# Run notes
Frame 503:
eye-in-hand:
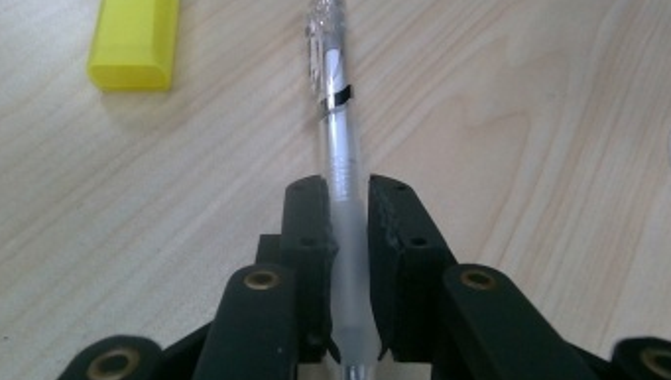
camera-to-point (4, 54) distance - 129 mm
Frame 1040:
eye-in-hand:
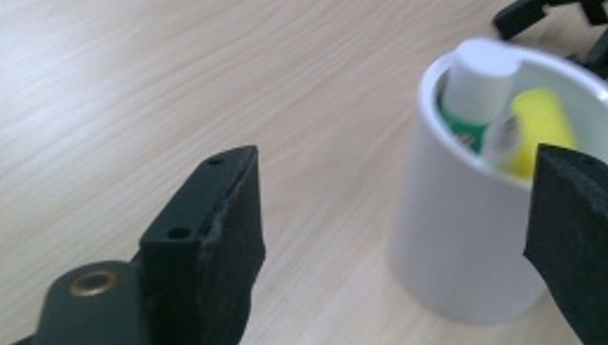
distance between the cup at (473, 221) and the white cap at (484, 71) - 57 mm
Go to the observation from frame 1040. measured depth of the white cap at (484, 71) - 187 mm
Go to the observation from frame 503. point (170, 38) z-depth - 133 mm
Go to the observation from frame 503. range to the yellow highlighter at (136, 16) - 127 mm
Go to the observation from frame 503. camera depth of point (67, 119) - 122 mm
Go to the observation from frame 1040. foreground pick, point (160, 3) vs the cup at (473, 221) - the cup at (473, 221)
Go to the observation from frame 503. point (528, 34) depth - 174 mm
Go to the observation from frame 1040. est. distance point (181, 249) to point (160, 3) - 375 mm
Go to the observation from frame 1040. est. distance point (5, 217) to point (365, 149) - 191 mm
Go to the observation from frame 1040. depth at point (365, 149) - 305 mm
